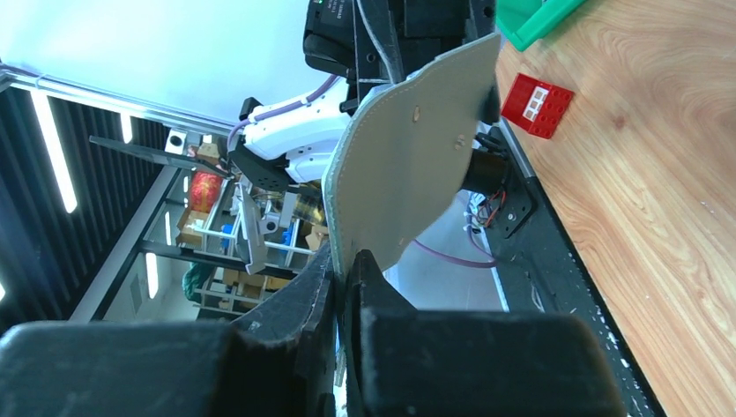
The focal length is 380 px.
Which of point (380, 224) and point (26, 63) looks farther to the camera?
point (26, 63)

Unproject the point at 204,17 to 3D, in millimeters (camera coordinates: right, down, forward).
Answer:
(-313, -367, 713)

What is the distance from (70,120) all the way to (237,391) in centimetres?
402.4

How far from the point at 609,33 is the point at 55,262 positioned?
4.270 metres

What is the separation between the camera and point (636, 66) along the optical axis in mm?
384

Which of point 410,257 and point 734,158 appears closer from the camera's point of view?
point 734,158

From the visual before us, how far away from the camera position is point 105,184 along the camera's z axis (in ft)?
12.580

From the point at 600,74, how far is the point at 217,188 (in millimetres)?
4727

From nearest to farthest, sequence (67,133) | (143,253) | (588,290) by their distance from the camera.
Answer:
1. (588,290)
2. (67,133)
3. (143,253)

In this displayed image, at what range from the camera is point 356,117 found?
12.0cm

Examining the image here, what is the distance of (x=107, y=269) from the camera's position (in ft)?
13.446

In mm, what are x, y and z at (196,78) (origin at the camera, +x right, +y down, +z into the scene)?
(-366, -276, 794)

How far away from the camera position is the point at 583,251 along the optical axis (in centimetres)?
39.8

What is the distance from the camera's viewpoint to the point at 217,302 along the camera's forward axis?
5.287 m

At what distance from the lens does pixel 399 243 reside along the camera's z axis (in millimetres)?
179

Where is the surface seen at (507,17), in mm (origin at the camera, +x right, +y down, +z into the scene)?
(204, -281, 552)

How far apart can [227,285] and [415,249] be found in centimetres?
504.2

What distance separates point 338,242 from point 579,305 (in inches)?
14.42

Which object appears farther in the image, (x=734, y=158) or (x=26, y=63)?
(x=26, y=63)

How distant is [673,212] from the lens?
1.034 feet

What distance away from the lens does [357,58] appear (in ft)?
0.858

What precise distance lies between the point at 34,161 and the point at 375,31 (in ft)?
11.973

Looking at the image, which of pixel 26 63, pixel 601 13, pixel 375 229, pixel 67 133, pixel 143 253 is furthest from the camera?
pixel 143 253
